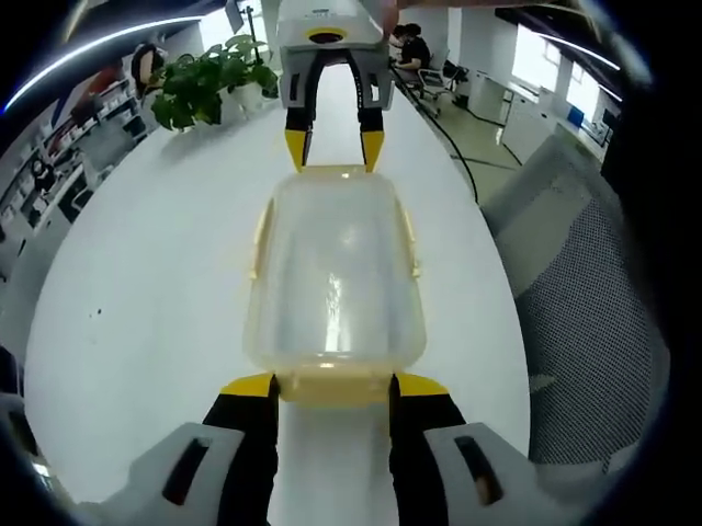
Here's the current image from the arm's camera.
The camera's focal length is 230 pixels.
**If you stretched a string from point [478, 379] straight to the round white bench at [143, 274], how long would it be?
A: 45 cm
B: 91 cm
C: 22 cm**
A

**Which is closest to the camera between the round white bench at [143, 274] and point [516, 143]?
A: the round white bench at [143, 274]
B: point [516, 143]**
A

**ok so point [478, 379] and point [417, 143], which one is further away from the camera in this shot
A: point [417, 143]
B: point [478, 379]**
A

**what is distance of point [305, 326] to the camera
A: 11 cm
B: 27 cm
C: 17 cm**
C

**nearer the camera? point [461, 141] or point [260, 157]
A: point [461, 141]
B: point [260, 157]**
B

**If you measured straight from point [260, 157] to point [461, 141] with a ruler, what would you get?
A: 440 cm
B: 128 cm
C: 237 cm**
C

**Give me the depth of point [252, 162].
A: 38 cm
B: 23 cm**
A

